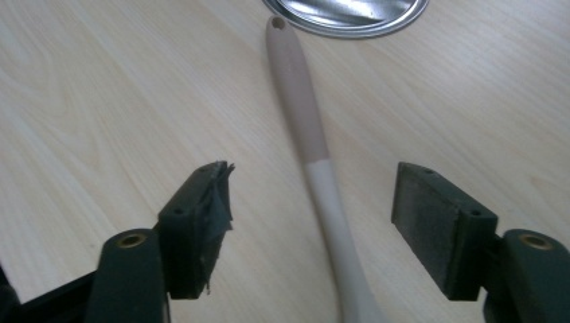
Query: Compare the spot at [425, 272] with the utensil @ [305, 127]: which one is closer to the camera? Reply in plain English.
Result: Closer: the spot at [425, 272]
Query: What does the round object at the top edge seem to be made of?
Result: Shiny metal
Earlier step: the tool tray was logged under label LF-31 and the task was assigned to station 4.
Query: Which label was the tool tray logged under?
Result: LF-31
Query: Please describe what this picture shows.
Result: A long beige and pale grey utensil lies on a light wood-grain surface between two dark gripper jaws, with part of a shiny round object at the top edge.
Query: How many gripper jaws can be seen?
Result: Two
